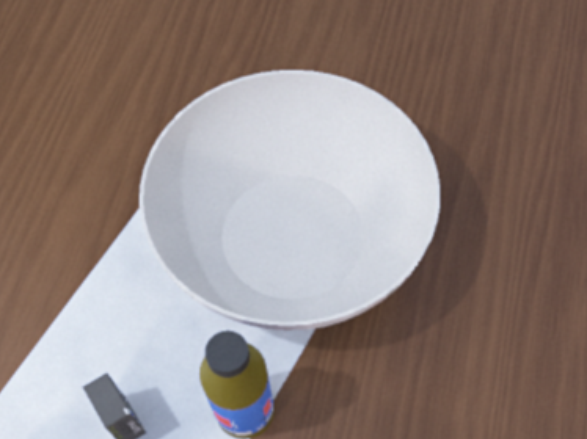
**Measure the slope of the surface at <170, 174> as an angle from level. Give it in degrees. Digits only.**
62

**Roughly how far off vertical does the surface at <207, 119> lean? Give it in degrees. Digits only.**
22

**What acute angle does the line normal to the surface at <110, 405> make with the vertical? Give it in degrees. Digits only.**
0

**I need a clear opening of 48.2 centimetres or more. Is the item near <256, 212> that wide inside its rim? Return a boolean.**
false

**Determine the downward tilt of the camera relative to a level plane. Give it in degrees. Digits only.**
60

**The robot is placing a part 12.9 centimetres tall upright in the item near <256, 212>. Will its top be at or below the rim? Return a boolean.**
false

